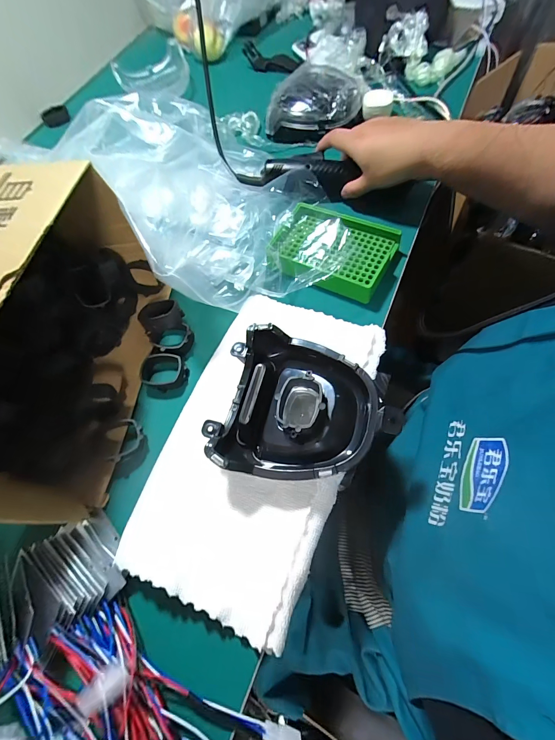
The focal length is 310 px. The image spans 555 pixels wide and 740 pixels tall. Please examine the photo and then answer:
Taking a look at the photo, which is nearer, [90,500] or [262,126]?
[90,500]

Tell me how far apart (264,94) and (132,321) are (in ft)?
2.00

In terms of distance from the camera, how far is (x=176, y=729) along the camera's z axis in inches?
8.85

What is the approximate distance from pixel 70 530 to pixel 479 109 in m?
0.81

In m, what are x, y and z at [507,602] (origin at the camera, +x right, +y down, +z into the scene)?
(0.130, 0.131, 0.178)

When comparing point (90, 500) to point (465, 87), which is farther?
point (465, 87)

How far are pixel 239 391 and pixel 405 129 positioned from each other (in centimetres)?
33.2

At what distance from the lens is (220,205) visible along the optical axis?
0.42 m

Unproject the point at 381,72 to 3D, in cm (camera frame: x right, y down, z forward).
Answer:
(16.7, -48.0, 50.6)

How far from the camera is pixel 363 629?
0.36 meters

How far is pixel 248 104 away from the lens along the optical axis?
713 millimetres

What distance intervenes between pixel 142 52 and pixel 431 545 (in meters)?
1.08

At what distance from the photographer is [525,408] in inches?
9.08

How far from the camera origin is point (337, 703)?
14.87 inches

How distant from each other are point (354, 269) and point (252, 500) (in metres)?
0.27

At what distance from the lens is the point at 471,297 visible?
47.5 cm

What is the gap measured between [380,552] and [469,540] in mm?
130

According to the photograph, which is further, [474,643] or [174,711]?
[174,711]

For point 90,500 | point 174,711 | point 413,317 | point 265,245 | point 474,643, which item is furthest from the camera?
point 413,317

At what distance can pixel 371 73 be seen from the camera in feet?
1.67

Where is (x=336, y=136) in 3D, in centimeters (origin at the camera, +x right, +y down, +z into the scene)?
(7.3, -29.1, 39.3)

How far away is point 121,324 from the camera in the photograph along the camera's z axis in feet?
1.23

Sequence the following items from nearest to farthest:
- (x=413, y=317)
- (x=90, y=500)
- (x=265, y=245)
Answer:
(x=90, y=500)
(x=265, y=245)
(x=413, y=317)
